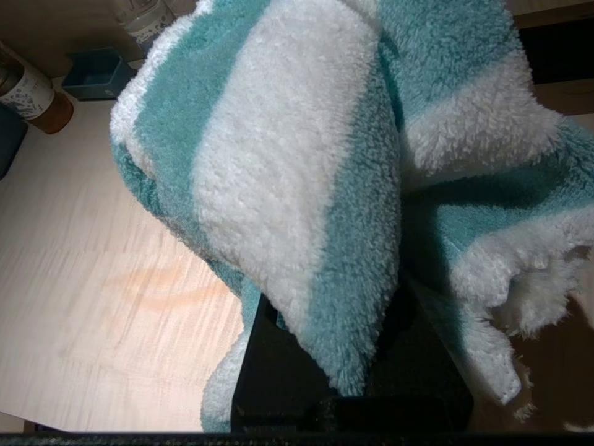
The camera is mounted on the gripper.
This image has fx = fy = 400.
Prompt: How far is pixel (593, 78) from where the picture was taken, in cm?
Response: 35.7 cm.

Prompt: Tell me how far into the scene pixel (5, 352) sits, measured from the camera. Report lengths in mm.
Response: 489 mm.

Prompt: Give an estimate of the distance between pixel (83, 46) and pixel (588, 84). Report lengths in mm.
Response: 681 mm.

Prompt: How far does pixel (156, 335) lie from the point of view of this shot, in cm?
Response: 42.0 cm.

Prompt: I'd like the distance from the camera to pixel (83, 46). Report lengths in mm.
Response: 629 mm.

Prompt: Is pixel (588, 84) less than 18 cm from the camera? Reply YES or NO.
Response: NO.

